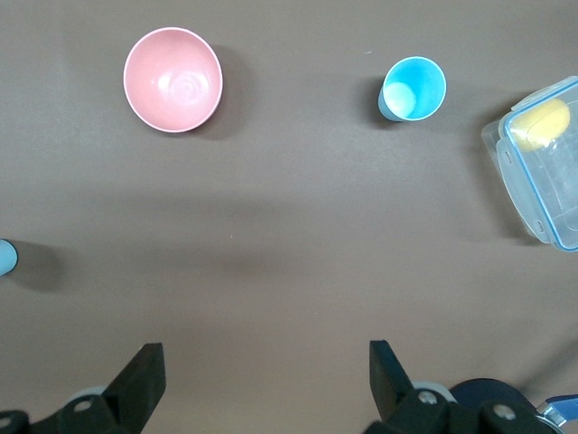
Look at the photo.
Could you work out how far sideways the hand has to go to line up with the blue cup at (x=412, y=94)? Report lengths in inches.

7.3 inches to the right, more or less.

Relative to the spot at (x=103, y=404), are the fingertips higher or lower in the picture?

The fingertips are higher in the picture.

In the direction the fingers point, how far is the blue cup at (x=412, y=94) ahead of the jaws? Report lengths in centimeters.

Roughly 35.4 centimeters ahead of the tips.

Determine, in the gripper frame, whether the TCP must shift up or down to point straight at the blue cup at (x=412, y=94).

Move the gripper up.

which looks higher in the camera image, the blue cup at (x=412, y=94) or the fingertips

The blue cup at (x=412, y=94) is higher in the camera image.

